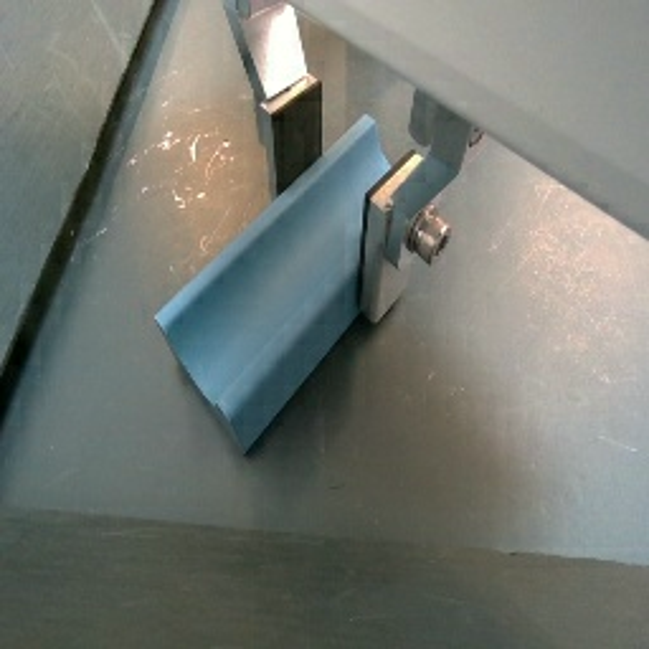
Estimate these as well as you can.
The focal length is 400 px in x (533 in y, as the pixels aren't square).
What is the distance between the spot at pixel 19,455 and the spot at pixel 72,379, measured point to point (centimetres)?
2 cm
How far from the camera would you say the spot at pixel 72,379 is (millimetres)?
139 mm
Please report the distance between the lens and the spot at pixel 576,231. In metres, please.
0.16 m
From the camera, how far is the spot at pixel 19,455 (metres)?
0.13 m
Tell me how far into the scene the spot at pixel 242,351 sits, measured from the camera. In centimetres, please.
13 cm
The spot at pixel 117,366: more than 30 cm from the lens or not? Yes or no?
No
